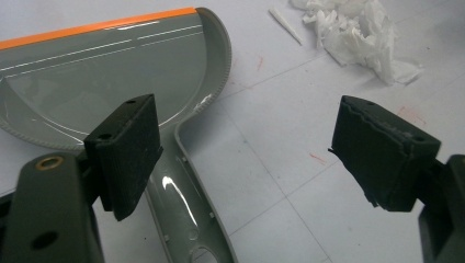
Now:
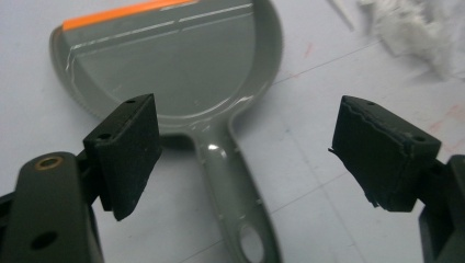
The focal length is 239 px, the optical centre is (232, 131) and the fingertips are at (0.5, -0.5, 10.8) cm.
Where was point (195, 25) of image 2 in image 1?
[149, 42]
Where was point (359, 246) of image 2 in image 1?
[332, 259]
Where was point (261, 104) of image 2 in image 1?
[215, 116]
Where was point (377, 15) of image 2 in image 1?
[320, 30]
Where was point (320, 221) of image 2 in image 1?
[288, 236]
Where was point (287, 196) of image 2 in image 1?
[251, 211]
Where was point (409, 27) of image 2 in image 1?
[349, 39]
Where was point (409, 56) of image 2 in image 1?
[354, 65]
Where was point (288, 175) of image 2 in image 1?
[249, 188]
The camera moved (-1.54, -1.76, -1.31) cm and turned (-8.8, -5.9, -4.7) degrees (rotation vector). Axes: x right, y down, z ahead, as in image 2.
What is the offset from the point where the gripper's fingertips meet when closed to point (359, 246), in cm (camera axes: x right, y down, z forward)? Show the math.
Match in image 1: (332, 259)
Lens distortion: small
With the camera's turn undone = (332, 259) rotated by (8.8, 5.9, 4.7) degrees = (345, 228)
Disparity in y = 228 - 246 = -18 px
Pixels from centre = 228 - 131 = 97 px
Depth = (focal length × move down - pixels from centre × move ahead) / disparity = (239 × (-1.76) - 97 × (-1.31)) / (-18) = (-420.64 - (-127.07)) / (-18) = -293.57 / (-18) = 16.3 cm
Right of the camera = (x - centre x) × depth / focal length = (359 - 232) × 16.3 / 239 = 8.7 cm
Down from the camera = (y - centre y) × depth / focal length = (246 - 131) × 16.3 / 239 = 7.8 cm
From the fingertips = (right, down, depth) - fingertips = (8.7, 7.8, 16.3) - (0.5, -0.5, 10.8) = (8.2, 8.3, 5.5) cm
If I closed now, would that point be between the fingertips? no
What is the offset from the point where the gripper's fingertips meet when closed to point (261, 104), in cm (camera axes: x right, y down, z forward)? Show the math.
Match in image 1: (215, 116)
Lens distortion: small
With the camera's turn undone = (215, 116) rotated by (8.8, 5.9, 4.7) degrees = (242, 78)
Disparity in y = 78 - 104 = -26 px
Pixels from centre = 78 - 131 = -53 px
Depth = (focal length × move down - pixels from centre × move ahead) / disparity = (239 × (-1.76) - (-53) × (-1.31)) / (-26) = (-420.64 - 69.43) / (-26) = -490.07 / (-26) = 18.8 cm
Right of the camera = (x - centre x) × depth / focal length = (261 - 232) × 18.8 / 239 = 2.3 cm
Down from the camera = (y - centre y) × depth / focal length = (104 - 131) × 18.8 / 239 = -2.1 cm
From the fingertips = (right, down, depth) - fingertips = (2.3, -2.1, 18.8) - (0.5, -0.5, 10.8) = (1.8, -1.6, 8.0) cm
If I closed now, would that point be between the fingertips? no
